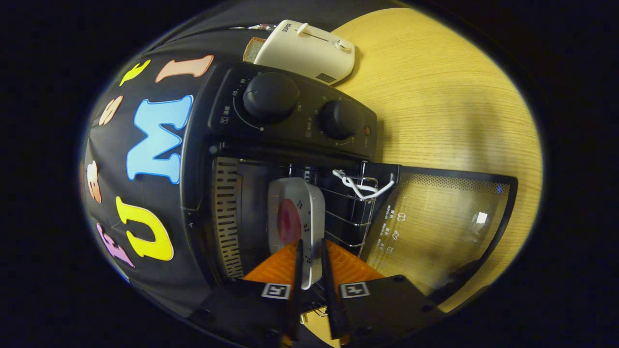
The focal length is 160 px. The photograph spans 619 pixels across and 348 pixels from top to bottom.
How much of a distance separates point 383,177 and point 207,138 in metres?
0.148

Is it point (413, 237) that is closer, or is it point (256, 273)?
point (256, 273)

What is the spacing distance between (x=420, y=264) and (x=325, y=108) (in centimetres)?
20.2

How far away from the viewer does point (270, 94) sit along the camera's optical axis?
8.7 cm

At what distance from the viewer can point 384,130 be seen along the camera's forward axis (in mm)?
171

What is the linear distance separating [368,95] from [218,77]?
0.659ft

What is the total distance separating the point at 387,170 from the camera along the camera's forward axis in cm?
13.2

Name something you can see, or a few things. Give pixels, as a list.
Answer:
- white wire handle (360, 188)

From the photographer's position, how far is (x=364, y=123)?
14.3cm

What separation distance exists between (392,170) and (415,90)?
0.127 meters

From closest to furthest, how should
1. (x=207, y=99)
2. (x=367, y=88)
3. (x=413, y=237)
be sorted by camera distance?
(x=207, y=99) < (x=413, y=237) < (x=367, y=88)

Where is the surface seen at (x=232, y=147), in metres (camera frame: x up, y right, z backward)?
(0.022, -0.053, -0.090)

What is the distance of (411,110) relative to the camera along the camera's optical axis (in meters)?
0.139

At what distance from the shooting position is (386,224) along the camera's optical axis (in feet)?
0.504

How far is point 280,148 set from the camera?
0.110 metres

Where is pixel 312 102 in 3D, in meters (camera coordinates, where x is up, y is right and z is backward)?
(0.071, -0.001, -0.117)

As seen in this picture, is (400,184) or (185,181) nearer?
(185,181)

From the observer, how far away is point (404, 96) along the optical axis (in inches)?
5.72
